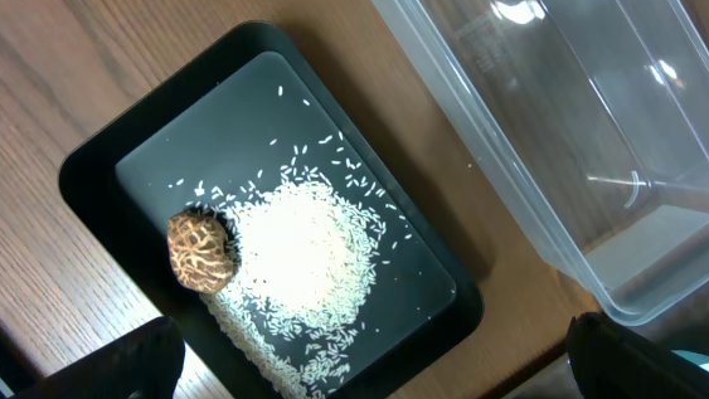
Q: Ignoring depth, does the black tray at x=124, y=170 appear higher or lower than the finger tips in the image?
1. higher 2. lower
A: 1.
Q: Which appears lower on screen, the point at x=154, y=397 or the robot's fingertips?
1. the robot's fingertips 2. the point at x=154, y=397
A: 2.
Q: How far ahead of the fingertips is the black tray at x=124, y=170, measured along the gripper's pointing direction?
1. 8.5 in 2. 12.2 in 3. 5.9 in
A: 1.
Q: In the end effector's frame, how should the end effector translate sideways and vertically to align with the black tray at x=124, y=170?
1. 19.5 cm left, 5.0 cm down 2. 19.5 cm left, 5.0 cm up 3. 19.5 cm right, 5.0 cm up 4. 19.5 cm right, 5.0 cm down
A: 1.
